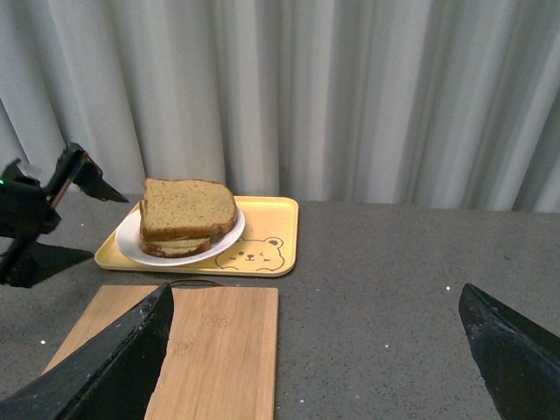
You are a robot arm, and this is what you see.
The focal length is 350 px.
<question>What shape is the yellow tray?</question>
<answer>Rectangle with rounded corners</answer>
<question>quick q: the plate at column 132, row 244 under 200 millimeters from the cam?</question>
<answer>no</answer>
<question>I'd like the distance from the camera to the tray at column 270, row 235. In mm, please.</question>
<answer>600 millimeters</answer>
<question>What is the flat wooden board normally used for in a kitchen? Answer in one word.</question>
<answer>Cutting</answer>
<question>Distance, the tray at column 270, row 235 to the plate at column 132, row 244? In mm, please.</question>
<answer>221 millimeters</answer>
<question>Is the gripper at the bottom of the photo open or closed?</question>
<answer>The gripper is open, with its two fingers wide apart.</answer>
